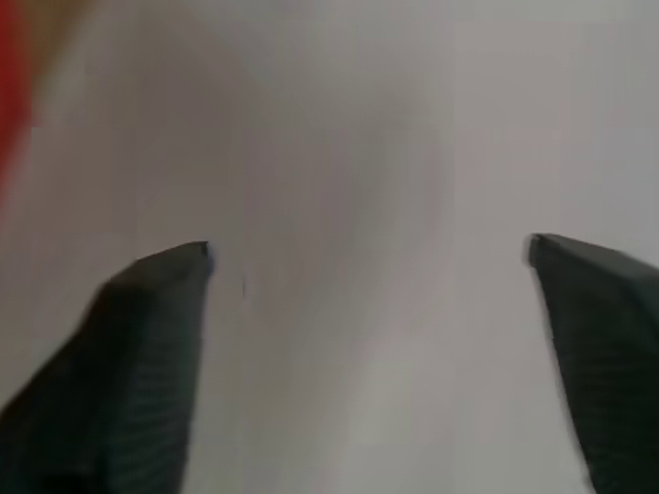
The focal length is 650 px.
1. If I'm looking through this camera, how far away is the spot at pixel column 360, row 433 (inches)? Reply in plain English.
In camera coordinates, the spot at pixel column 360, row 433 has a depth of 5.3 in.
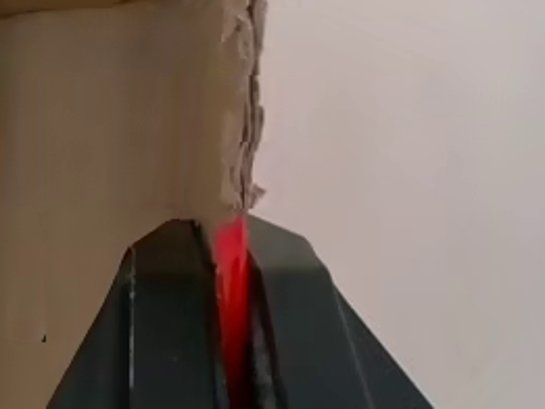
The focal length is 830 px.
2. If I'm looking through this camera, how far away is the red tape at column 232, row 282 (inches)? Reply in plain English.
In camera coordinates, the red tape at column 232, row 282 has a depth of 2.9 in.
